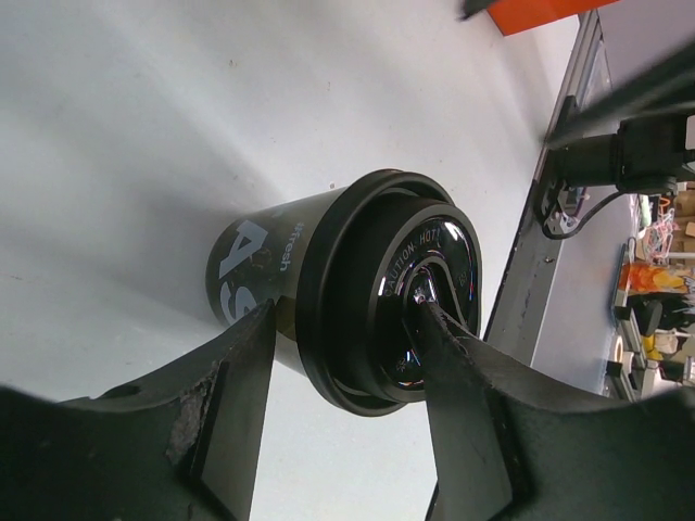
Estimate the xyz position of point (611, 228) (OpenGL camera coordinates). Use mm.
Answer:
(493, 67, -796)

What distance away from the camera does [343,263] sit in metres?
0.134

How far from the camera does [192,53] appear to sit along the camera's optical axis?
19.6cm

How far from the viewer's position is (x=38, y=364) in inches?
6.16

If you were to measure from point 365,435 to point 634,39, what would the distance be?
30.10 inches

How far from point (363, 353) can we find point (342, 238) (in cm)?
3.7

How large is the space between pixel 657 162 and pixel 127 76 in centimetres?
50.4

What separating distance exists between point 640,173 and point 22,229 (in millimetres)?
547

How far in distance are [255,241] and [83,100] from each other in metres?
0.086

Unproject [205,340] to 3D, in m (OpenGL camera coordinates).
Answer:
(-0.071, -0.037, -0.205)

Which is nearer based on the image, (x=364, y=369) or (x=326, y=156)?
(x=364, y=369)

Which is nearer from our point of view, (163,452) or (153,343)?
(163,452)

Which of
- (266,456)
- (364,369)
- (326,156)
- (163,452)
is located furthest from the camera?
(326,156)

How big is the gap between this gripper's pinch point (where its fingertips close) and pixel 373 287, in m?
0.026

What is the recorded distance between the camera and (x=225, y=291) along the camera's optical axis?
0.184 m

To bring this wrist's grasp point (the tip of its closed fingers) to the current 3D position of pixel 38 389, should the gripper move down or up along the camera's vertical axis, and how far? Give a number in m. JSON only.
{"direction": "down", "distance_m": 0.029}

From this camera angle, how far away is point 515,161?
1.514 ft

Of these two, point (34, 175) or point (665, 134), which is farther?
point (665, 134)

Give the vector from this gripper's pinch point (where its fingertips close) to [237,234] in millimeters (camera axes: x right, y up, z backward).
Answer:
(-50, 31, -42)

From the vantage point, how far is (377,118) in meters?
0.291

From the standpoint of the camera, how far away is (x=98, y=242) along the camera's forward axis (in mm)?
170

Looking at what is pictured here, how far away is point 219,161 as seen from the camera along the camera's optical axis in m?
0.207

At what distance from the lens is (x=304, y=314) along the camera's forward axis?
0.132 meters

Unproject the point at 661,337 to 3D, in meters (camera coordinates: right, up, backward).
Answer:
(0.677, -0.159, -0.915)

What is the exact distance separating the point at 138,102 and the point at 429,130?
0.733 feet

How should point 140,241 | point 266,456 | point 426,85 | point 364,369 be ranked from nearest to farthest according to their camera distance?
point 364,369
point 140,241
point 266,456
point 426,85

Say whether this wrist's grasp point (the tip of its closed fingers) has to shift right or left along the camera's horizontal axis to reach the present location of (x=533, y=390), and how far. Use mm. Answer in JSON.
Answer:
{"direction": "right", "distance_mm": 34}
